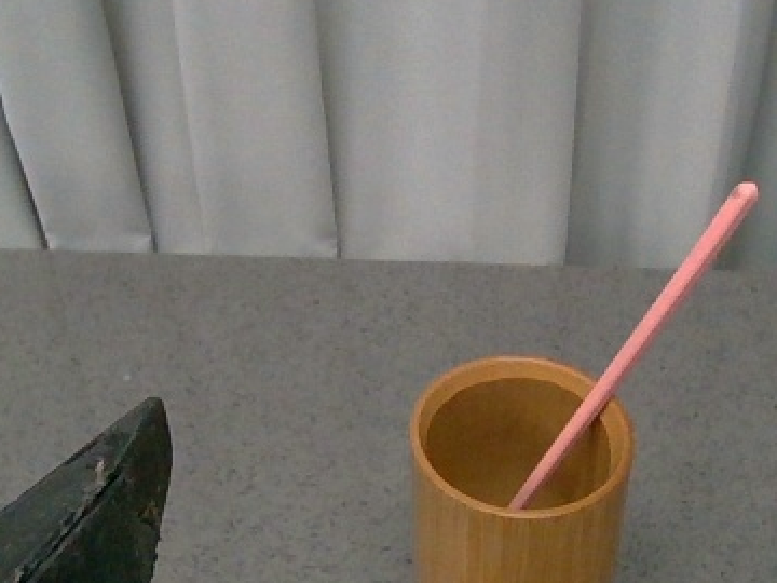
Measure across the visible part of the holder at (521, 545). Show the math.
Physical span ≈ 7.3 cm
Edge pixels: (415, 544), (618, 544)
Apparent span = 618 − 415 = 203 px
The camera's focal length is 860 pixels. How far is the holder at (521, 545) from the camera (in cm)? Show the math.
Depth = focal length × physical span / apparent span = 860 × 7.3 / 203 = 30.9 cm
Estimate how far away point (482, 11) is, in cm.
54.0
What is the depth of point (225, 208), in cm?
61.6
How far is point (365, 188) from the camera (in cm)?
62.8
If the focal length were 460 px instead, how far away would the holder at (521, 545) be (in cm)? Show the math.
Depth = focal length × physical span / apparent span = 460 × 7.3 / 203 = 16.5 cm
